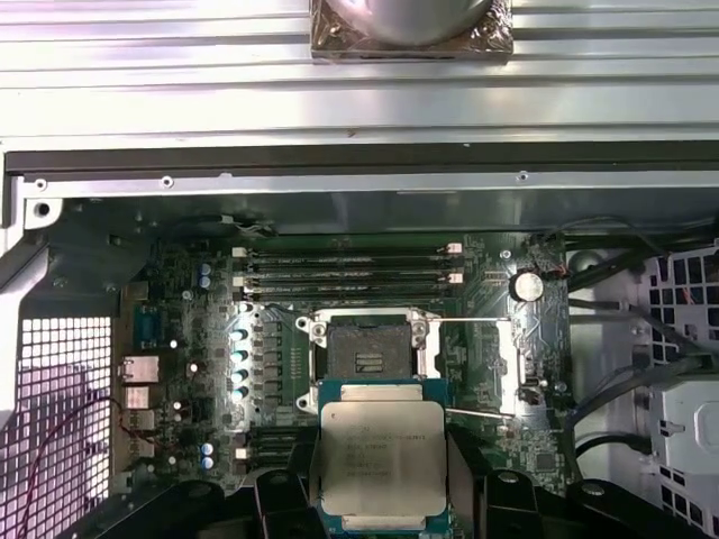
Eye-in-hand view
* **depth order the spot at pixel (598, 508) vs the cpu cover at (507, 365) - farther:** the cpu cover at (507, 365)
* **the thin lever rod at (482, 414) depth from viewpoint:** 30.8 cm
* **the spot at pixel (612, 319) distance to camera:** 32.8 cm
* **the spot at pixel (124, 441)/the spot at pixel (387, 117) farther from lens:** the spot at pixel (387, 117)
* **distance from the cpu cover at (507, 365) to the thin lever rod at (482, 414):** 3.8 cm
